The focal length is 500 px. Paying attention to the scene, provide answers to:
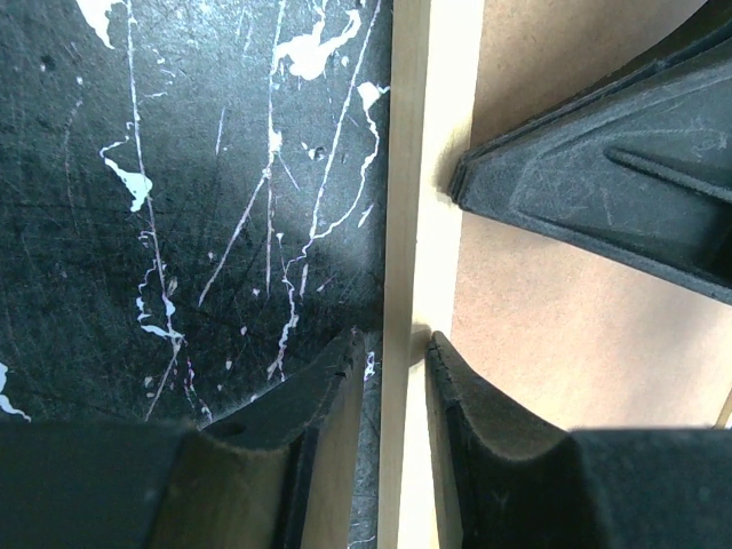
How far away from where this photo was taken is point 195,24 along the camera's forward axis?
9.8 cm

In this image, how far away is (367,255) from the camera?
0.142 metres

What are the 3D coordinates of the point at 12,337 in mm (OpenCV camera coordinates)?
(-72, 13, 105)

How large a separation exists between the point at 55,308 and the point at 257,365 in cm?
5.1

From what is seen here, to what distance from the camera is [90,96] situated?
0.311ft

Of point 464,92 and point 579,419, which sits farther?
point 579,419

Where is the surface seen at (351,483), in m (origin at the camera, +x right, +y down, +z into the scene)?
(-0.003, 0.052, 0.124)

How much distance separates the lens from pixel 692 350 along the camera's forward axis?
287 millimetres

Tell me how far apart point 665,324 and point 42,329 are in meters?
0.268

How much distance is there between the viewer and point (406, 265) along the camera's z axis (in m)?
0.140

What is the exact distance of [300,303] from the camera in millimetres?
138

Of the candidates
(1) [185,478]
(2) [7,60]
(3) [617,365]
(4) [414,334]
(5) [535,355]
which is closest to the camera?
(1) [185,478]

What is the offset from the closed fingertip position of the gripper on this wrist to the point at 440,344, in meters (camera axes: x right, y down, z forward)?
(0.012, -0.001, -0.023)

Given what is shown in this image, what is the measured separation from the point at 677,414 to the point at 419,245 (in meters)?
0.298

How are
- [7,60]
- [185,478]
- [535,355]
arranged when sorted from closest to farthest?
[185,478], [7,60], [535,355]

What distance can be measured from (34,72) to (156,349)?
0.063 m

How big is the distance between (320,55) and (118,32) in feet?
0.133

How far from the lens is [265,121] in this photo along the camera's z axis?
11.3 cm

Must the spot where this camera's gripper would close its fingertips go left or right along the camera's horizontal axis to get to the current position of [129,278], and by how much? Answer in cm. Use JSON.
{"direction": "left", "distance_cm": 5.9}

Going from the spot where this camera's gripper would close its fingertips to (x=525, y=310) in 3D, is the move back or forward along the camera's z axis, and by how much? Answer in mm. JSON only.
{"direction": "forward", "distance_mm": 31}

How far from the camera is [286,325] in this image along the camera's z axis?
0.139m

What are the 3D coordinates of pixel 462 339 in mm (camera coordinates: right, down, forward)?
(34, 22, 169)

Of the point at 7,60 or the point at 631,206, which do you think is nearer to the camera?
the point at 7,60

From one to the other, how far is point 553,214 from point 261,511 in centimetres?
9.7

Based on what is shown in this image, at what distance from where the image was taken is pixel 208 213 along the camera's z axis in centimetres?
11.5

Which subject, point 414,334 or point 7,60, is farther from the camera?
point 414,334

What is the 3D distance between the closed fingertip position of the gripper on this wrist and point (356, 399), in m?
0.024
